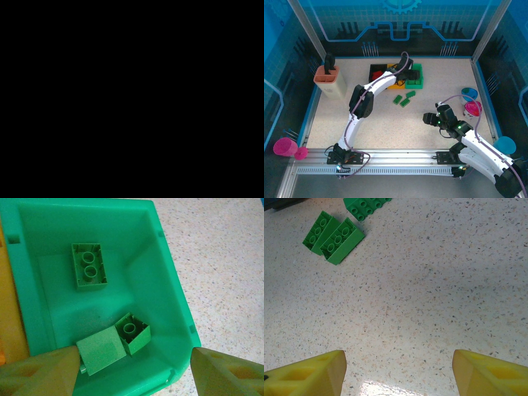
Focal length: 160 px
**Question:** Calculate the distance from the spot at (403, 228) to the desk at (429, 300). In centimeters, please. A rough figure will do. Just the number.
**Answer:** 11

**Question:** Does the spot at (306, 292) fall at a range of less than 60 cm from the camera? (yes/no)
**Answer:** yes

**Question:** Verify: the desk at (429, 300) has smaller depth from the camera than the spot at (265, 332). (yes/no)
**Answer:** yes

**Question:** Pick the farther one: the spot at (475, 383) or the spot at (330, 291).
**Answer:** spot at (330, 291)

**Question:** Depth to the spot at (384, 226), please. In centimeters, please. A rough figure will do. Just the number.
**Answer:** 23

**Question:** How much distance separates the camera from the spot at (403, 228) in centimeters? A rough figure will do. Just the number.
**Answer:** 22

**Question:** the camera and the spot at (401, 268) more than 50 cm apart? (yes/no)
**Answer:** no

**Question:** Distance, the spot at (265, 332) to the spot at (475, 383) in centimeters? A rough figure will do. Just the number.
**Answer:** 36

